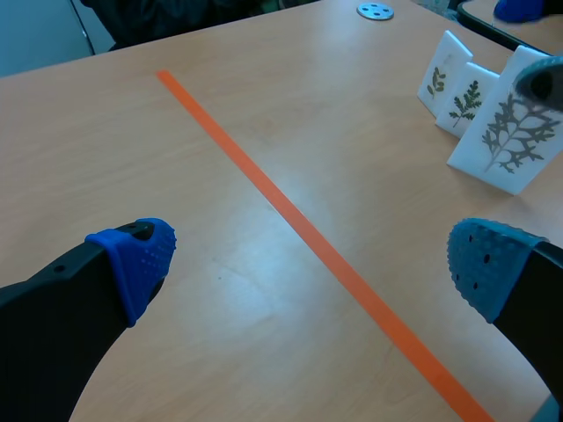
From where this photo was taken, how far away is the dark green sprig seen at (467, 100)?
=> 0.428 metres
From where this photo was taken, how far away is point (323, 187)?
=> 0.389 metres
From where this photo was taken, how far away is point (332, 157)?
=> 0.419 metres
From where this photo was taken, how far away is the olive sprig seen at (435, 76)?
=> 0.473 metres
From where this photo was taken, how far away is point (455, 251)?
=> 0.104 metres
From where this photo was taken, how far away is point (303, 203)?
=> 0.375 metres
